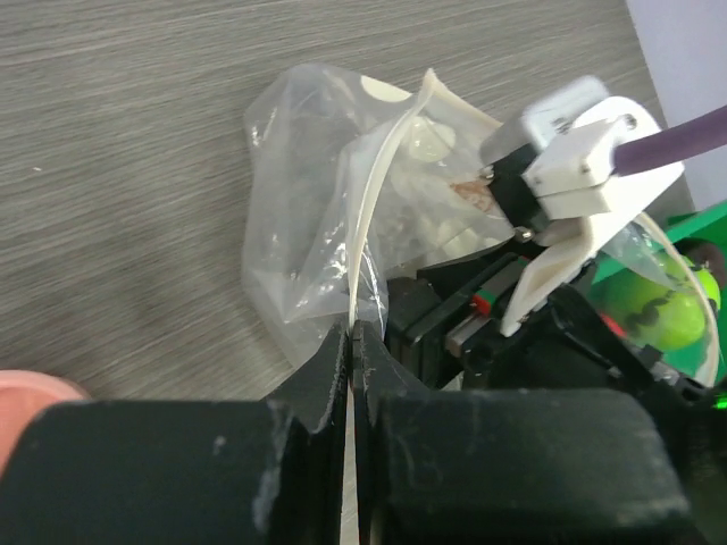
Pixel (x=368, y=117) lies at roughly 11.6 inches from the camera.
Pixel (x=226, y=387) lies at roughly 10.0 inches from the camera.
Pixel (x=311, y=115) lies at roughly 11.3 inches from the camera.
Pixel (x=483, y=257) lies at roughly 8.9 inches from the camera.
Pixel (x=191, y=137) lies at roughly 10.1 inches from the camera.
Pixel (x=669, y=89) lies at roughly 20.0 inches from the camera.
